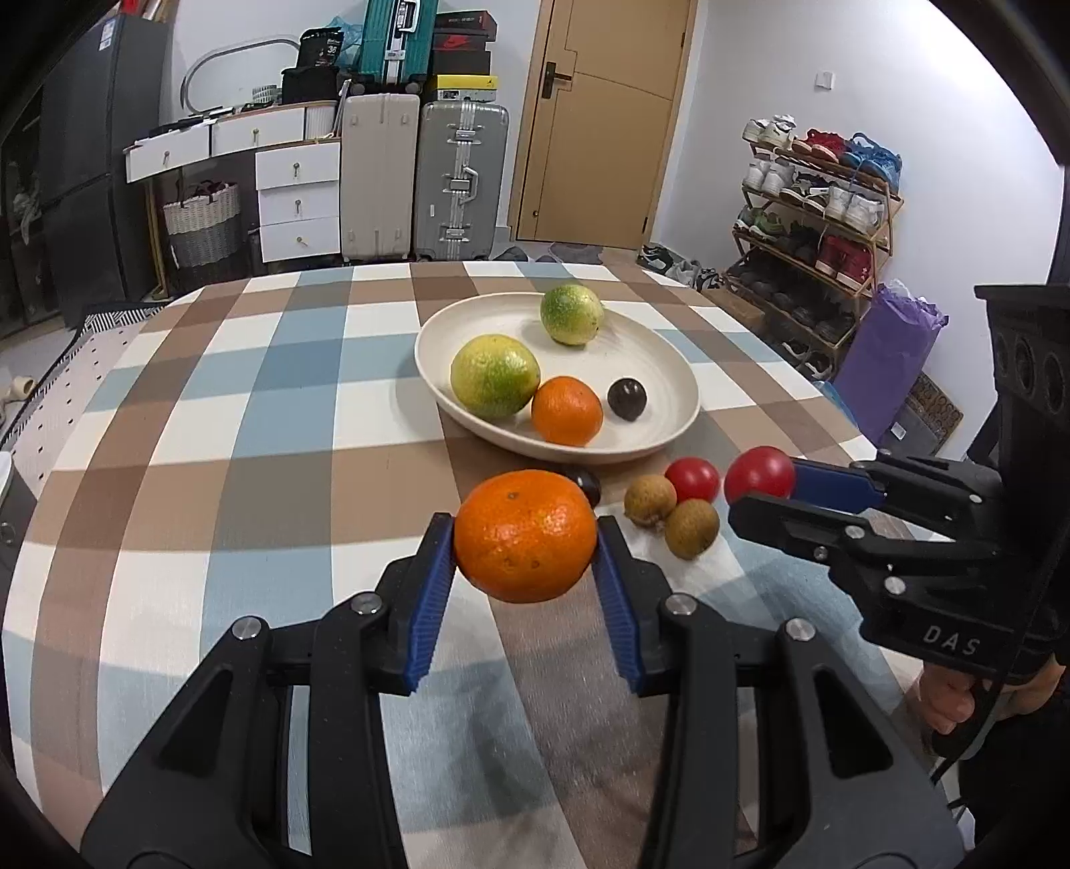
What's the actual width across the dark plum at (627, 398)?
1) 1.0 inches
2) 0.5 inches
1

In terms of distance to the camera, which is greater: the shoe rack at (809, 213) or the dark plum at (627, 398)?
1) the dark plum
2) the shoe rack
2

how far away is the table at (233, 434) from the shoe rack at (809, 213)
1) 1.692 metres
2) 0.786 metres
1

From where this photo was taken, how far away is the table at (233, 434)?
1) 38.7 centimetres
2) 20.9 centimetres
2

